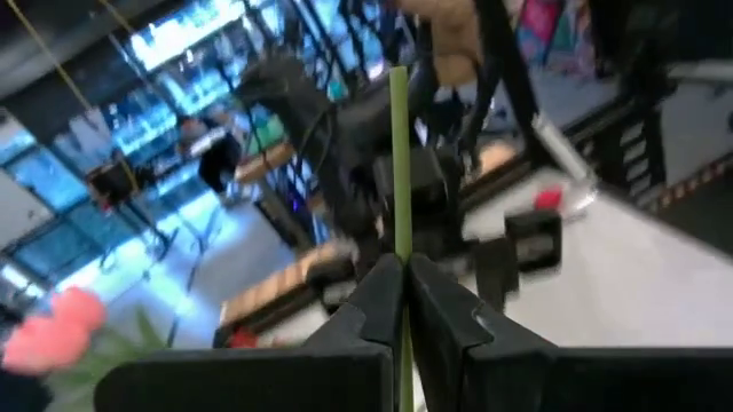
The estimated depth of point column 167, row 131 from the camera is 12.7 ft.
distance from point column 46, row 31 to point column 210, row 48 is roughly 5.0 ft
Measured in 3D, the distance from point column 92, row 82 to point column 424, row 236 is 15.9 ft.
